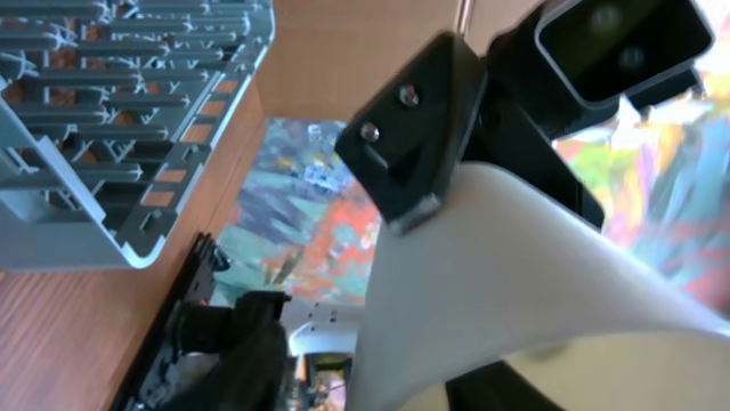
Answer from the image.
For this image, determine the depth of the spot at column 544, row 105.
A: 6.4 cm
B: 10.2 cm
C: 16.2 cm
C: 16.2 cm
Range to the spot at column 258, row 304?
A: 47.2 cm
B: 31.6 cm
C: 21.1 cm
A: 47.2 cm
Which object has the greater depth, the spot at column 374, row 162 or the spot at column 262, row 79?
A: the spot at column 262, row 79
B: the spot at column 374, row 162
A: the spot at column 262, row 79
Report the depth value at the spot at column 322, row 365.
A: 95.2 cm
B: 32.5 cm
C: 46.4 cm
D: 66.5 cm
C: 46.4 cm
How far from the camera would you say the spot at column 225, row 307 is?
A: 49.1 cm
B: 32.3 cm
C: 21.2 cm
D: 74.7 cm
A: 49.1 cm
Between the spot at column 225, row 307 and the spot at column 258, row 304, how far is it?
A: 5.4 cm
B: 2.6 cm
A: 5.4 cm
